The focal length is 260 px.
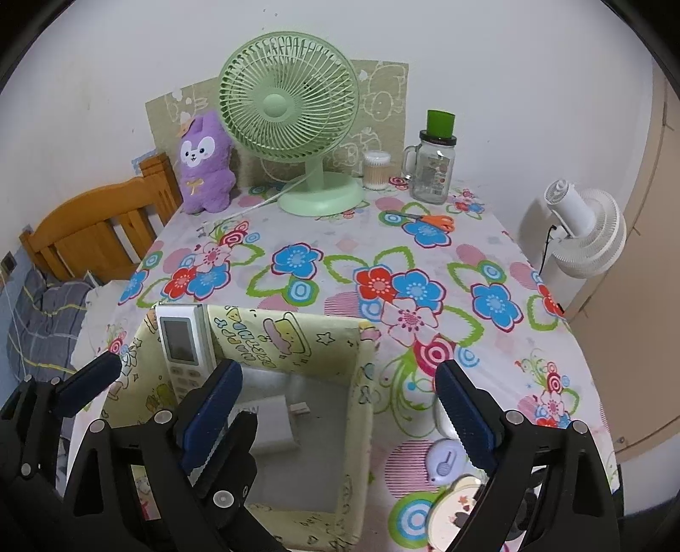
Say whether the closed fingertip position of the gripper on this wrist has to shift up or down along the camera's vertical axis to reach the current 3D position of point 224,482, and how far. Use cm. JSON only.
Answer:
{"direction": "down", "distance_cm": 2.9}

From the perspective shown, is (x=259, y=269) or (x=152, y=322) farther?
(x=259, y=269)

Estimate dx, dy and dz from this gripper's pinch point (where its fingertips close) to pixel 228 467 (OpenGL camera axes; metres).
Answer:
(-0.040, -0.027, 0.057)

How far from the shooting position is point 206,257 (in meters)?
0.393

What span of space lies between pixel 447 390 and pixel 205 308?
0.181 metres

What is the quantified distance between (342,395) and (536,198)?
0.817 m

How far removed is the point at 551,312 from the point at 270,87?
0.500 m

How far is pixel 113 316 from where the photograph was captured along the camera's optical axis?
31.2 cm

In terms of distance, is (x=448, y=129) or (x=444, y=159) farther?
(x=444, y=159)

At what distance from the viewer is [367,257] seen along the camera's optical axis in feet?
1.231

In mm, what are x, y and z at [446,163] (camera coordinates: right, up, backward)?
(203, 238, -418)

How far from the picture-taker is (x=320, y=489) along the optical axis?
0.173 m

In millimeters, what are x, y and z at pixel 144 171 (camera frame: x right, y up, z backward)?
(-465, 287, -454)

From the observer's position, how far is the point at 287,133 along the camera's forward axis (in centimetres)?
31.6

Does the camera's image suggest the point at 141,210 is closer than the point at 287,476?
No

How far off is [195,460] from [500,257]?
17.92 inches

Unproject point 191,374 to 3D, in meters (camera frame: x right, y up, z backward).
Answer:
(-0.120, -0.069, -0.183)

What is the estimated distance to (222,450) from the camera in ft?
0.247

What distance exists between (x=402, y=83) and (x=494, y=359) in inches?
21.38

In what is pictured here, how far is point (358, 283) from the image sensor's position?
1.109ft

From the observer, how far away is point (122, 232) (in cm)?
59.5

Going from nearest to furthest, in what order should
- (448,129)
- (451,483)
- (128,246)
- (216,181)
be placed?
1. (451,483)
2. (448,129)
3. (216,181)
4. (128,246)

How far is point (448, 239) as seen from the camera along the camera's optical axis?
1.314 feet

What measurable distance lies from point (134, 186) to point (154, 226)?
0.521 ft

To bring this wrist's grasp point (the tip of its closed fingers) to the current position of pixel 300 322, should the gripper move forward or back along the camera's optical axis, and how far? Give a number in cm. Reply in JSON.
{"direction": "forward", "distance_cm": 5.6}

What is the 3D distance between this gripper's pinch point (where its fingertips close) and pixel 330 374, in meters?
0.104

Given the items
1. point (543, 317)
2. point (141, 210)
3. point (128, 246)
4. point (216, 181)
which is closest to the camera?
point (543, 317)
